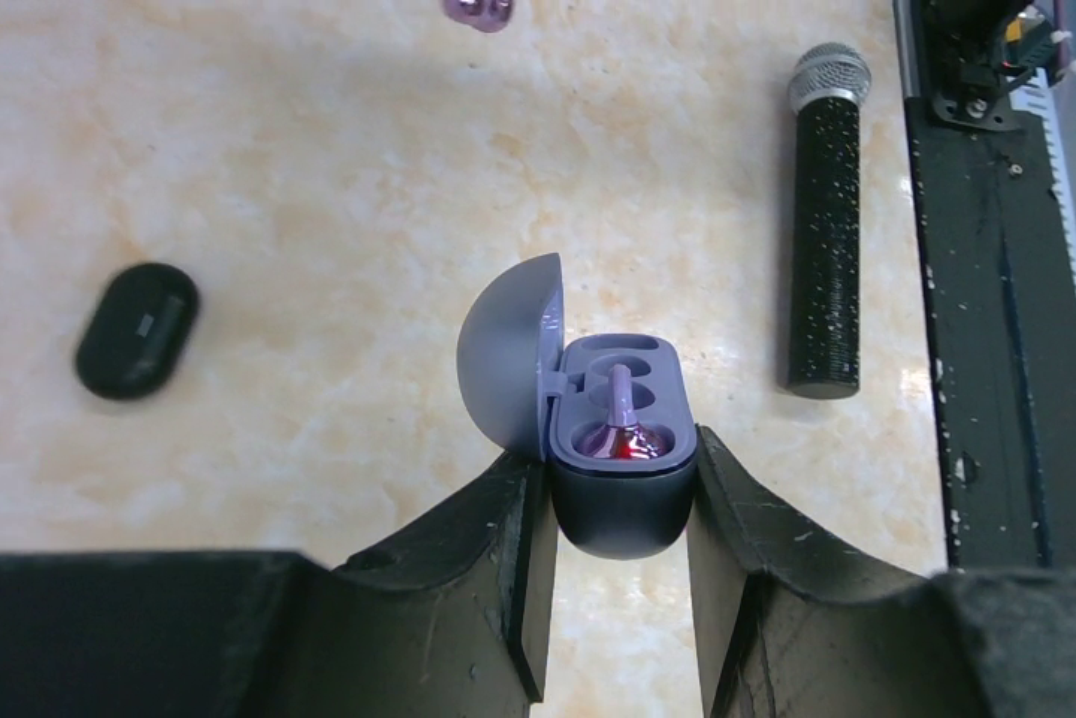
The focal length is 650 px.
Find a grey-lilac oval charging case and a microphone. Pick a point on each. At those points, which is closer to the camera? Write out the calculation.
Grey-lilac oval charging case: pixel (532, 382), depth ~ 10.8 cm
Microphone: pixel (831, 71), depth ~ 40.0 cm
Compare the depths: 10.8 < 40.0
Closer to the camera: grey-lilac oval charging case
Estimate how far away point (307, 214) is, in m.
0.345
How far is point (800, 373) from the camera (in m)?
0.357
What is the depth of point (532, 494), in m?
0.109
